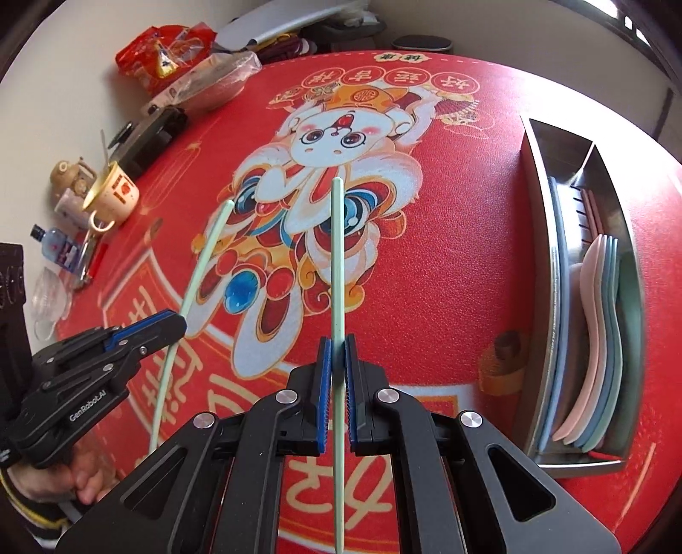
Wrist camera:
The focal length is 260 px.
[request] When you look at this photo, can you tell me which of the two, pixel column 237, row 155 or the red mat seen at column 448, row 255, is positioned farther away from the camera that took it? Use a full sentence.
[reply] Of the pair pixel column 237, row 155 and the red mat seen at column 448, row 255, the one farther out is pixel column 237, row 155.
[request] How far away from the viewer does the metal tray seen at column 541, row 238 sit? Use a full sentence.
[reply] Along the camera's viewing axis, the metal tray seen at column 541, row 238 is 140 mm out.
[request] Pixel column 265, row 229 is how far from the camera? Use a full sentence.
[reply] The range from the camera to pixel column 265, row 229 is 230 mm.
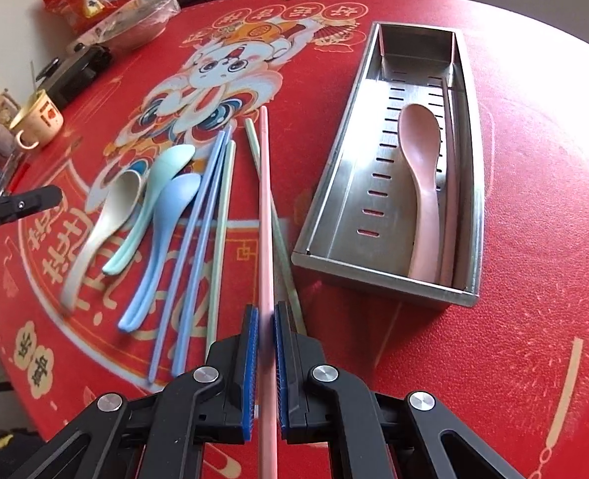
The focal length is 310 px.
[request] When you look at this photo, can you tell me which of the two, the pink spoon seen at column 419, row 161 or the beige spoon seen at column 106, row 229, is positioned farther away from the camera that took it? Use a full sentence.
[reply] Of the pair the pink spoon seen at column 419, row 161 and the beige spoon seen at column 106, row 229, the one farther out is the beige spoon.
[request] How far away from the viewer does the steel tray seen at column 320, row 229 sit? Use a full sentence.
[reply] Along the camera's viewing axis, the steel tray seen at column 320, row 229 is 171 mm out.
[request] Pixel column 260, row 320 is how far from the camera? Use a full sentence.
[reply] The range from the camera to pixel column 260, row 320 is 119 mm.
